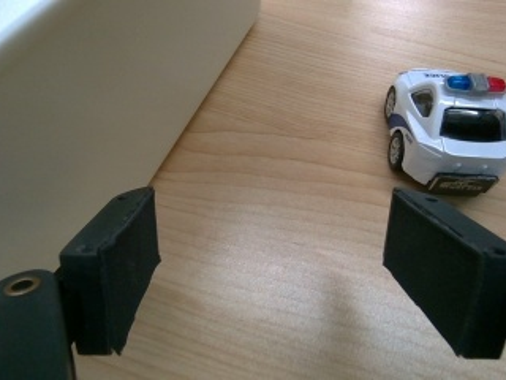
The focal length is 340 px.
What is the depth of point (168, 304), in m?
0.125
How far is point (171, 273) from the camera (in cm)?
13.1
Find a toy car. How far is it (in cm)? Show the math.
Position in the image: (454, 146)
Edge pixels: (453, 72), (453, 192)
Size in the image = 192 - 72 = 120 px
Actual size ≈ 4.6 cm
Depth = focal length * actual size / size in the image = 340 * 4.6 / 120 = 13.0 cm
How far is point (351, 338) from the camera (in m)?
0.118
